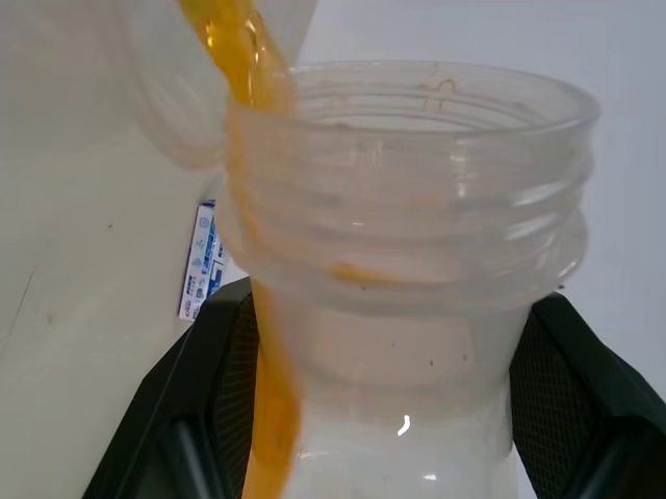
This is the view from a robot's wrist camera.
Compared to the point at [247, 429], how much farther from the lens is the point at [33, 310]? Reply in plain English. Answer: Roughly 0.18 m.
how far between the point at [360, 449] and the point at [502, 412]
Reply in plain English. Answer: Looks like 0.03 m.
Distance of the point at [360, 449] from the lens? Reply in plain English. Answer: Depth: 0.08 m.
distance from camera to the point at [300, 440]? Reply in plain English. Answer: 0.08 m from the camera.
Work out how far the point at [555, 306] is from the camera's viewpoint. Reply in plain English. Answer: The point at [555, 306] sits about 0.08 m away.
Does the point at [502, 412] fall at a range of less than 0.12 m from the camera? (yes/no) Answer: yes
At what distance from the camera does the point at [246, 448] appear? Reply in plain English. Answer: I'd estimate 0.07 m.
